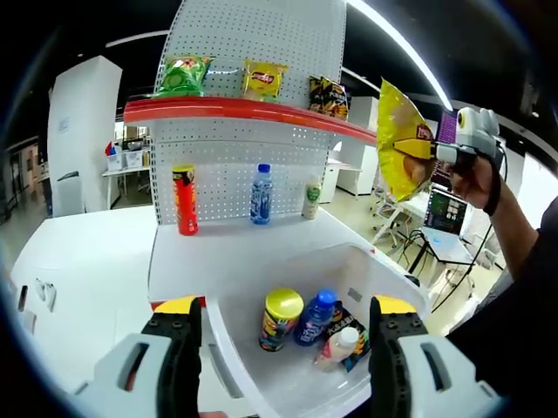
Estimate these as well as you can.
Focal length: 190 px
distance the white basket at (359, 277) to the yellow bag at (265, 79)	62.5 centimeters
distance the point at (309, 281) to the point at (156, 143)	61.1 centimeters
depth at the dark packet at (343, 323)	42.0 centimeters
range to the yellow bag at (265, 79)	42.6 centimeters
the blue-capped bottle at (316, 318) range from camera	33.1 centimeters
